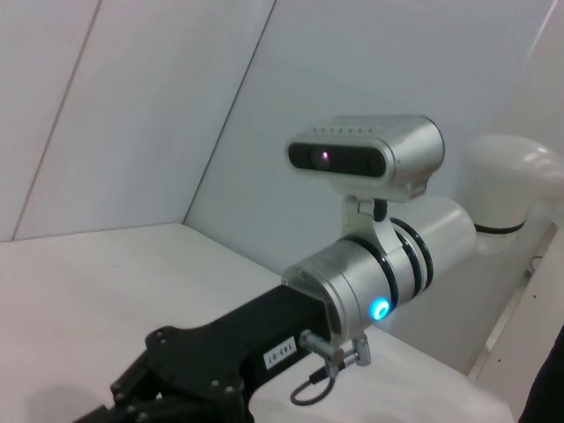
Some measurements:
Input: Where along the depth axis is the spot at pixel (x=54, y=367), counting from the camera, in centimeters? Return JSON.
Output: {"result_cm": 40.5}
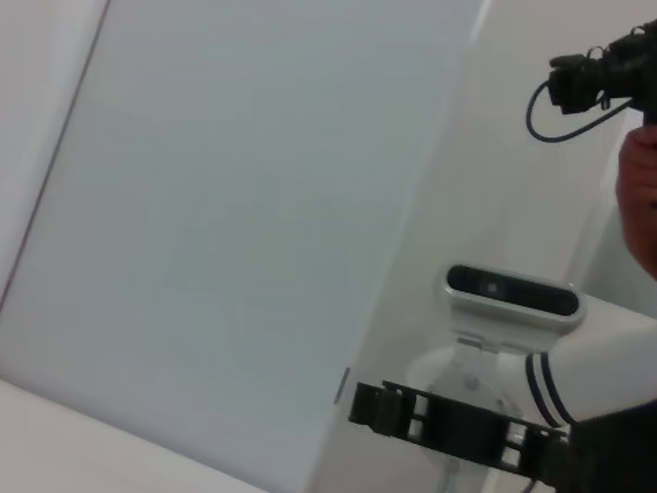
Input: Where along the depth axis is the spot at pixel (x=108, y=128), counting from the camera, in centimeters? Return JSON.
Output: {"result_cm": 91.8}
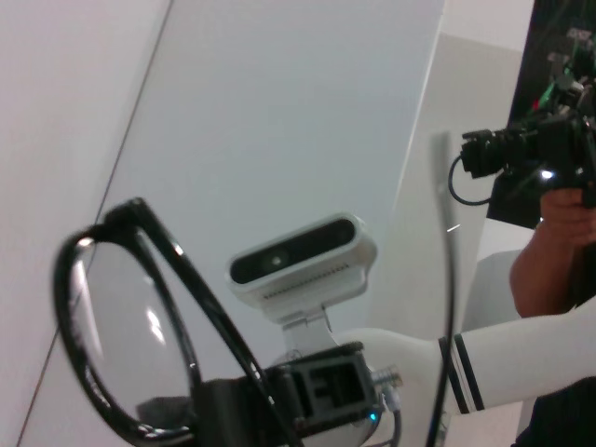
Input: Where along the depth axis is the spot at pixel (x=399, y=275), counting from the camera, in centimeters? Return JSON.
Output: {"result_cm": 195.4}
